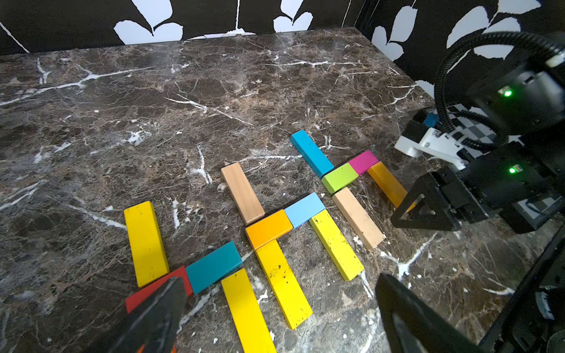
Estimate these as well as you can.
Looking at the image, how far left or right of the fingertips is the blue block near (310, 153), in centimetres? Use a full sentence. To line the gripper up with the blue block near (310, 153), it needs to move 5.9 cm to the right.
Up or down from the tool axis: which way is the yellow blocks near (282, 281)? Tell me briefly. Move down.
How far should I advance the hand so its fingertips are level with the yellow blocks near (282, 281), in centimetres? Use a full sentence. Counting only the direction the gripper points, the yellow blocks near (282, 281) is ahead of the jaw tips by 9.6 cm.
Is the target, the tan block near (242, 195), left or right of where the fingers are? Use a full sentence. For alignment with the tan block near (242, 195), the direction of travel is left.
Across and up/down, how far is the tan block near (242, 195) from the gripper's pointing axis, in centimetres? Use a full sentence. It's 5.1 cm to the left and 7.0 cm down in the gripper's frame.
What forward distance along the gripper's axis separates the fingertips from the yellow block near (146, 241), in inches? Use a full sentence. Ignoring sideways offset, the yellow block near (146, 241) is ahead of the fingertips along the gripper's pointing direction by 4.4 in.
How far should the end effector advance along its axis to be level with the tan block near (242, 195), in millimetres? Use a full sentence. The gripper's remaining advance to be level with the tan block near (242, 195) is 178 mm.
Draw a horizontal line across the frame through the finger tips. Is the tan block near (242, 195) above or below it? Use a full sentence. In the frame, the tan block near (242, 195) is above the finger tips.
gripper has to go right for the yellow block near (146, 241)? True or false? false
